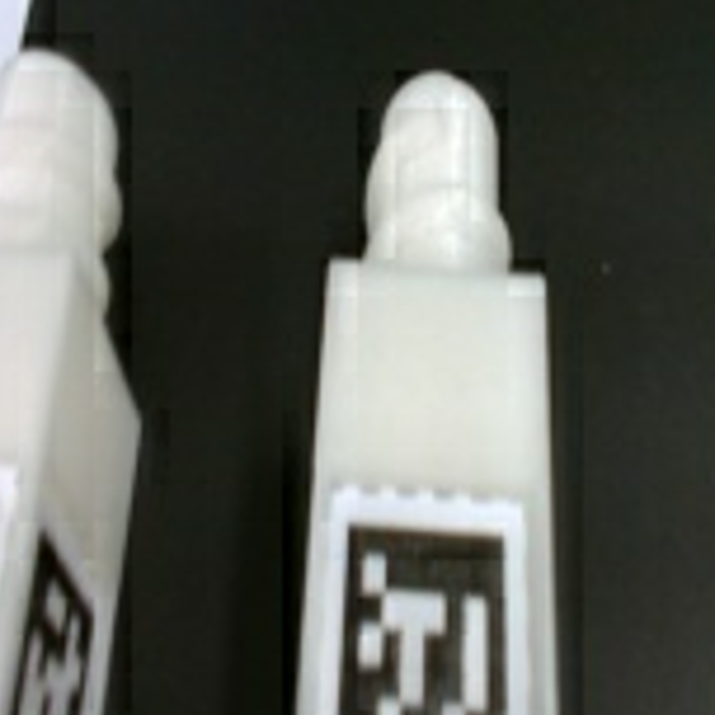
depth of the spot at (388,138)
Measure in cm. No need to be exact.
That's 12 centimetres.
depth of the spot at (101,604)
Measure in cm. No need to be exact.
That's 12 centimetres.
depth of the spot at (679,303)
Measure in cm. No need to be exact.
That's 13 centimetres.
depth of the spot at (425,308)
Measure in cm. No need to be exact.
That's 10 centimetres.
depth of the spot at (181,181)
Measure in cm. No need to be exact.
That's 15 centimetres.
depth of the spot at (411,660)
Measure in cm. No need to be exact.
That's 9 centimetres.
